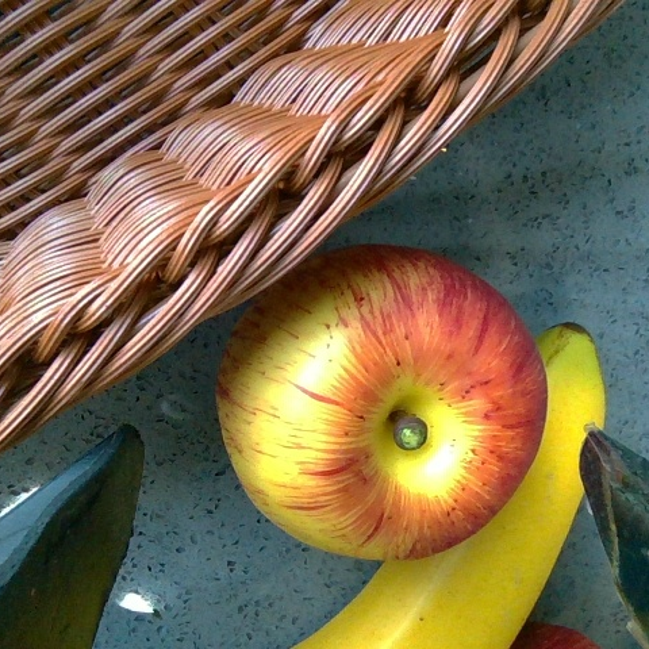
In my own camera frame, to point at the wicker basket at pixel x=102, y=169 I have to go up.
Laterally, the wicker basket lies away from the gripper tips by 6.1 centimeters to the left.
Looking down the gripper's axis, the fingertips are behind the wicker basket by 6.1 centimeters.
